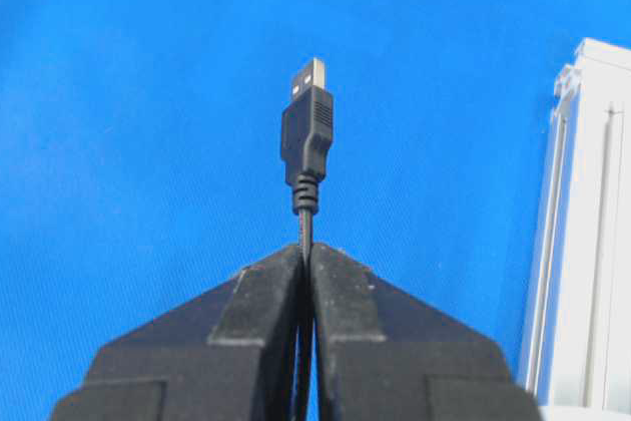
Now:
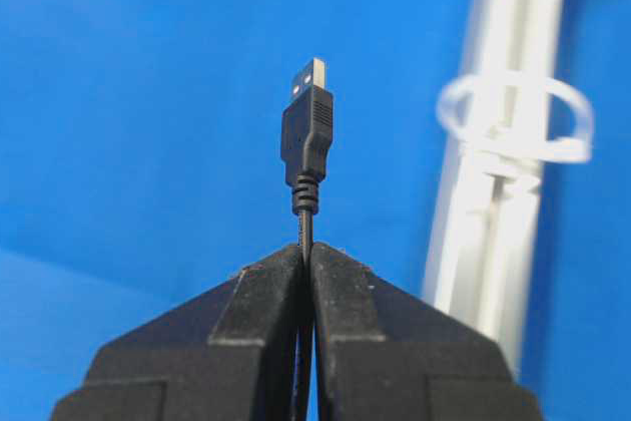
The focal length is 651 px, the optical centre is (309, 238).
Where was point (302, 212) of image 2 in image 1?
moved
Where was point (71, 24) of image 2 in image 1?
[89, 229]
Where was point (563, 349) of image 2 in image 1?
out of view
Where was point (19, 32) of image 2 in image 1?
[29, 237]
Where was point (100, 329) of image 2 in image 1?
out of view
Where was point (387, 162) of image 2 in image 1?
out of view
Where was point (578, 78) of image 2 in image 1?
out of view
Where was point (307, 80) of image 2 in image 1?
moved
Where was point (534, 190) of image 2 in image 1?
out of view
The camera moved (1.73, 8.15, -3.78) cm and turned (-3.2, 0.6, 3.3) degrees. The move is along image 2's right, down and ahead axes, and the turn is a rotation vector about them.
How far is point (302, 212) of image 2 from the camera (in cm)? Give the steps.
In image 1: it moved, so can't triangulate
Estimated depth ~ 14.4 cm
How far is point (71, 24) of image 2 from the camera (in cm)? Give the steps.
In image 1: (89, 229)
Lens distortion: small
With the camera's turn undone = (89, 229) rotated by (3.2, -0.6, -3.3) degrees = (80, 205)
Shift in y = 205 - 24 = 181 px
Pixels from centre = 205 - 238 = -33 px
Depth = (focal length * move down - pixels from centre * move ahead) / shift = (651 * 8.15 - (-33) * (-3.78)) / 181 = (5305.65 - 124.74) / 181 = 5180.91 / 181 = 28.6 cm
